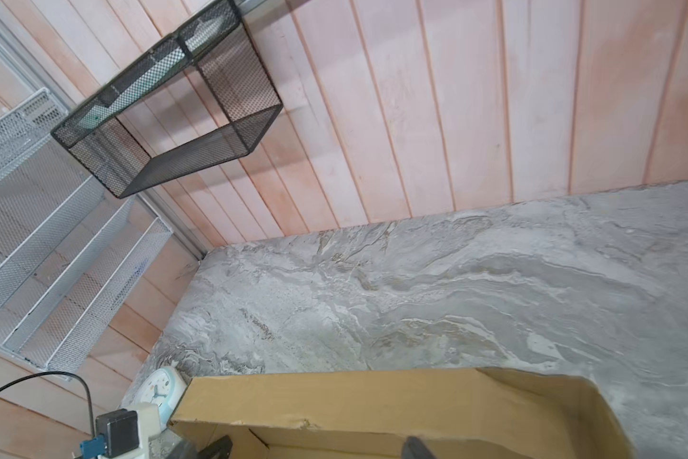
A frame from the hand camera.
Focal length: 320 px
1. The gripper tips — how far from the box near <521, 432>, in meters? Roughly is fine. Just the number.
0.16
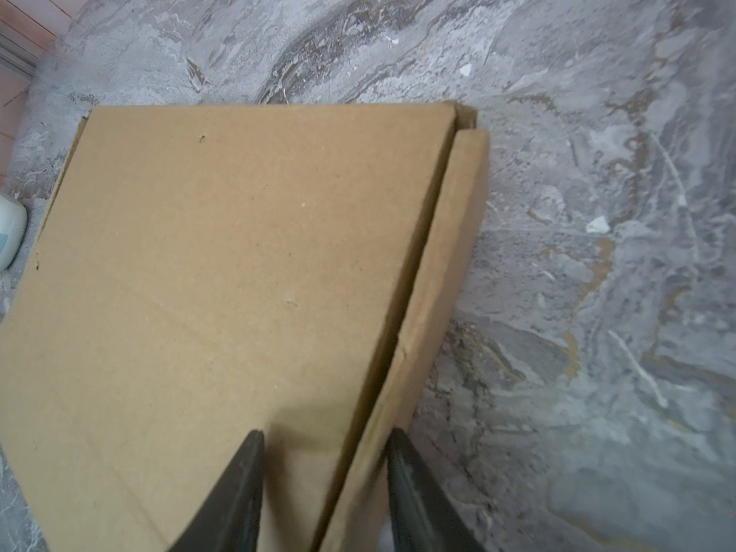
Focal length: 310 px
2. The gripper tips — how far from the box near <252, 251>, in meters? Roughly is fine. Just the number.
0.07
